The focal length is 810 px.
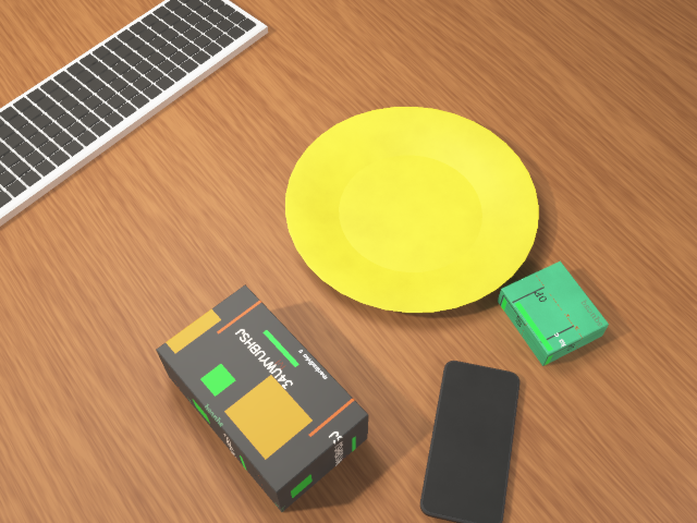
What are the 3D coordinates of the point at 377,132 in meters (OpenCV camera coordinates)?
(0.032, -0.145, 0.917)

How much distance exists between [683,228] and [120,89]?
64.8 cm

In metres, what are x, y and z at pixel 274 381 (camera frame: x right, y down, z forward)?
(-0.064, 0.105, 0.707)

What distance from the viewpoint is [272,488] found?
0.659m

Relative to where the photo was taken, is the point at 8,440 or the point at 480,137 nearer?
the point at 8,440

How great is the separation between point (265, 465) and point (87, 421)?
193 mm

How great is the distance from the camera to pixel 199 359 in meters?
0.719

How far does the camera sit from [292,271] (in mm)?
837

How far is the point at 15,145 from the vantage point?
2.969 feet

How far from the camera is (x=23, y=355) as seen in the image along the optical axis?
0.788 metres

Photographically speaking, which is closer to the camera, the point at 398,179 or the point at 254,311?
the point at 254,311

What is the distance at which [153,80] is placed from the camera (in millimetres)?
956

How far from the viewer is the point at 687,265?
2.753 feet

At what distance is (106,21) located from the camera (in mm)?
1034

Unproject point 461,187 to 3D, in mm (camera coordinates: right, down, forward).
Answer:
(123, -80, 887)

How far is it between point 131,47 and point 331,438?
0.567 metres

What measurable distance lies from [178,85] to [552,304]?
1.634 ft

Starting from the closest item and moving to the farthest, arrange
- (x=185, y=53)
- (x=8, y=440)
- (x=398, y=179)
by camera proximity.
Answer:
(x=8, y=440) < (x=398, y=179) < (x=185, y=53)

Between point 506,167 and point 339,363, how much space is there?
0.289 m

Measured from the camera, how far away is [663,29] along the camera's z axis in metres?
1.021

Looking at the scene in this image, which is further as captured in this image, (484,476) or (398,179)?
(398,179)

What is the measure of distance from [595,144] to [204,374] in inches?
20.21

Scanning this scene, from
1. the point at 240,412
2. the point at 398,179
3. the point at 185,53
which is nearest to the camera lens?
the point at 240,412
